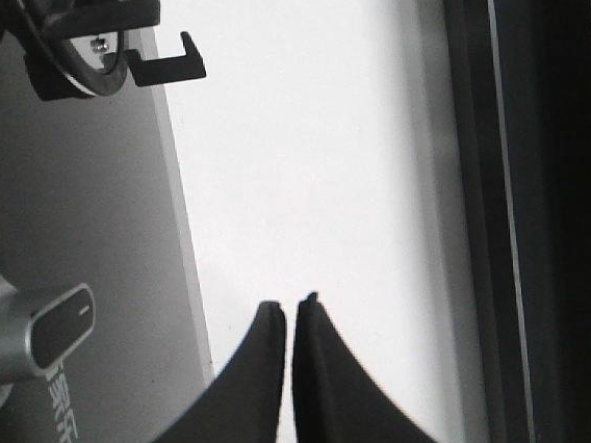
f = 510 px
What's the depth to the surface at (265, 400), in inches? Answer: Estimated at 2.9 in.
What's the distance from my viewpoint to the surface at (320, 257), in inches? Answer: The camera is 22.7 in from the surface at (320, 257).
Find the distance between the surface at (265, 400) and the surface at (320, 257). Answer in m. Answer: 0.504 m or so.
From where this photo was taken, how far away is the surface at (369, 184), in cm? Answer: Estimated at 56.8 cm.
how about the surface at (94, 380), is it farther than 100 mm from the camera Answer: yep
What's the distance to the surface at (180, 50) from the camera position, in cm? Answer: I'd say 53.6 cm.
